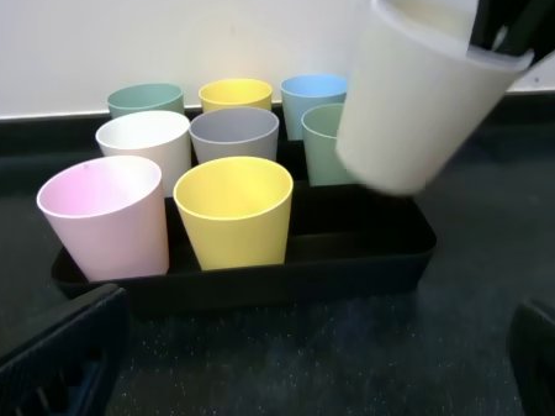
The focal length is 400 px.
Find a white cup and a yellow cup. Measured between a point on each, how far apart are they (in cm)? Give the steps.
White cup: at (428, 84), depth ≈ 16.2 cm
Yellow cup: at (231, 193), depth ≈ 29.9 cm
Difference in the image plane ≈ 11.2 cm
Depth difference = 29.9 - 16.2 = 13.7 cm
Straight-line distance = √(difference in the image plane² + depth difference²) = √(11.2² + 13.7²) = 17.7 cm
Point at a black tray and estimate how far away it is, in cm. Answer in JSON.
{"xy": [360, 232], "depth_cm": 34.6}
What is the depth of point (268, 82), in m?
0.46
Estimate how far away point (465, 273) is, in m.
0.31
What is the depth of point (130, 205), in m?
0.24
